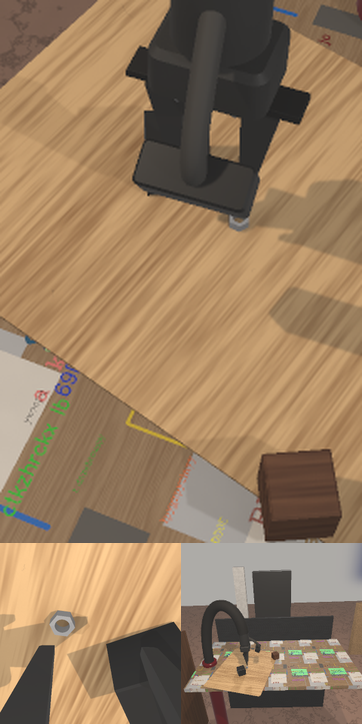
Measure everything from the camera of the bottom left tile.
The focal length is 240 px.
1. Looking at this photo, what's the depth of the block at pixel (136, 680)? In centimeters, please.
The block at pixel (136, 680) sits about 11.8 cm away.
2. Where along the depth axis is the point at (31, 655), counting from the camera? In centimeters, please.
That's 15.5 cm.
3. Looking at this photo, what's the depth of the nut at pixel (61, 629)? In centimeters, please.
Depth: 14.2 cm.
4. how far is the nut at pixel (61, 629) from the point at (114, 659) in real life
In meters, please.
The distance is about 0.036 m.
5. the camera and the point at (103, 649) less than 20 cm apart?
Yes.
